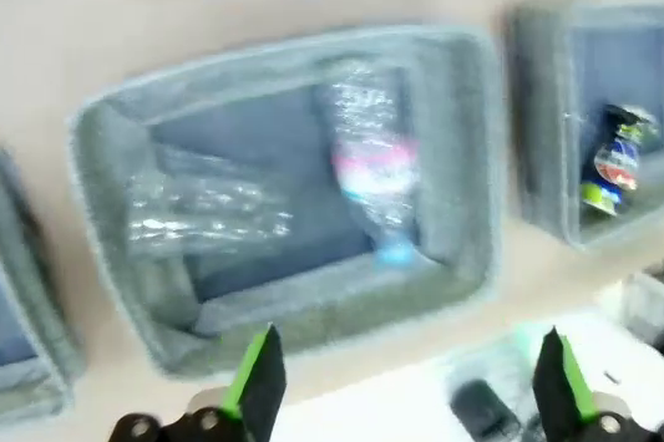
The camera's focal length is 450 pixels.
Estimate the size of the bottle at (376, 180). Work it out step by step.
True size: about 16.8 cm
Opposite edges: (364, 57), (385, 263)
Apparent size = sqrt((385 - 364)^2 + (263 - 57)^2) = 207 px
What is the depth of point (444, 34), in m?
0.28
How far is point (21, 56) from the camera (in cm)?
24.7
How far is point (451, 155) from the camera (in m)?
0.38
